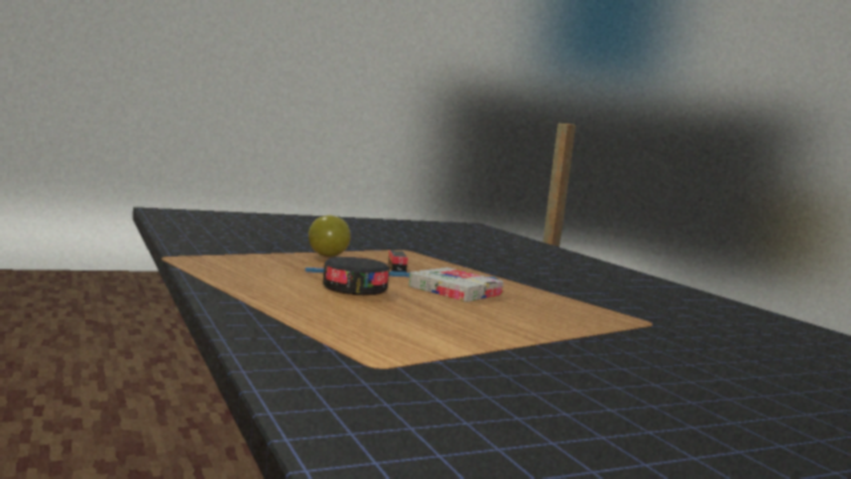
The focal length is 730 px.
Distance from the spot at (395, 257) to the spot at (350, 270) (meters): 0.19
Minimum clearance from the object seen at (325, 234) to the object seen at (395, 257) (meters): 0.07
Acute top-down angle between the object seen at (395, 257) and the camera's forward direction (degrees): 10
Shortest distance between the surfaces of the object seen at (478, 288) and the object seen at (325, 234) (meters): 0.18
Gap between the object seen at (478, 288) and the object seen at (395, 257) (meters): 0.06
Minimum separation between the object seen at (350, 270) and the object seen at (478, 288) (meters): 0.04
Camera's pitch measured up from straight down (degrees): 82
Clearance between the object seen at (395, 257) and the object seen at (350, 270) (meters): 0.10
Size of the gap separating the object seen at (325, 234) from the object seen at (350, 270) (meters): 0.15
